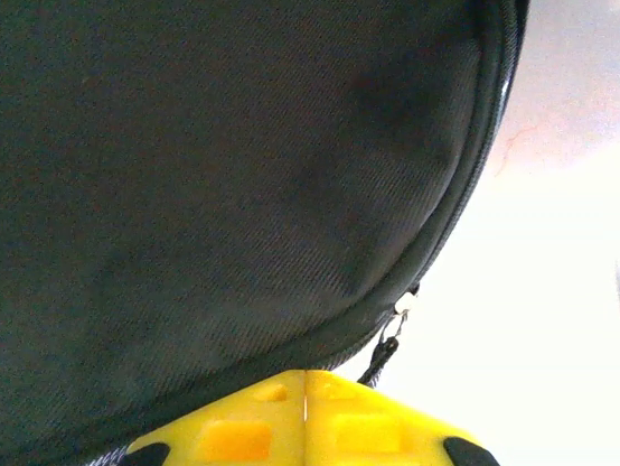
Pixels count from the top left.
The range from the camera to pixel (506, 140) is 22.8 cm.
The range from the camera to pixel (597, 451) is 25.9 cm.
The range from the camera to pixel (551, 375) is 24.3 cm.
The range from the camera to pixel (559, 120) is 24.5 cm.
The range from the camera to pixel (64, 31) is 13.8 cm.
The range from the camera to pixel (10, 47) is 13.3 cm.
